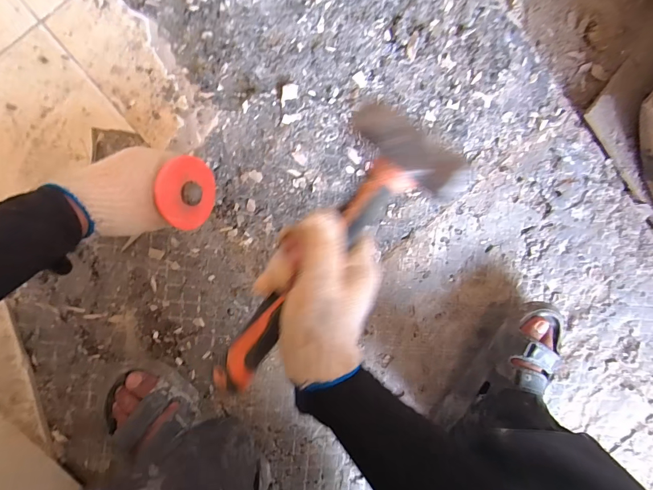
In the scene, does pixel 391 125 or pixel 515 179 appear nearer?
pixel 391 125

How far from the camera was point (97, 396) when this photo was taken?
0.472 meters

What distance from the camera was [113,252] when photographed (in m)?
0.460

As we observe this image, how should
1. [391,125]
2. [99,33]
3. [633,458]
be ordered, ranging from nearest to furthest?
[391,125]
[99,33]
[633,458]

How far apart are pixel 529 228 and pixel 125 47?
1.996ft

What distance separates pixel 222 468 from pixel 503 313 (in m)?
0.407

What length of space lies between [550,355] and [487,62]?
416 millimetres

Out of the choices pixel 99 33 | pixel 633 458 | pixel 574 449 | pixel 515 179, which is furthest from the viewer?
pixel 633 458

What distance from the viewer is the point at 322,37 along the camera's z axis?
0.465 metres

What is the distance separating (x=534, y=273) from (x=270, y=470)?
500mm

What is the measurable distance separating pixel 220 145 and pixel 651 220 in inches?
30.29

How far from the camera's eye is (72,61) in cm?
42.7

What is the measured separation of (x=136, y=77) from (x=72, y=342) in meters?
0.355

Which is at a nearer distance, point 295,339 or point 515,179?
point 295,339

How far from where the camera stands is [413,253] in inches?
20.11

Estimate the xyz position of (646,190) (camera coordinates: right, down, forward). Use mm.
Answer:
(554, -94, 602)

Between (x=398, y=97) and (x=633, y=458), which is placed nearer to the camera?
(x=398, y=97)

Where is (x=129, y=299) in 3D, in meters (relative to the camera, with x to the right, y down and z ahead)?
(-0.265, 0.074, 0.468)

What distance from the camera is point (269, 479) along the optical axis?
508mm

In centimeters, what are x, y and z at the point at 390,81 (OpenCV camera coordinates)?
(8.8, -22.5, 47.8)

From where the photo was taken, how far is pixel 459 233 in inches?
20.35

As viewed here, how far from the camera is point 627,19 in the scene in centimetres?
60.1

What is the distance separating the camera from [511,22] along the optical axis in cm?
48.9
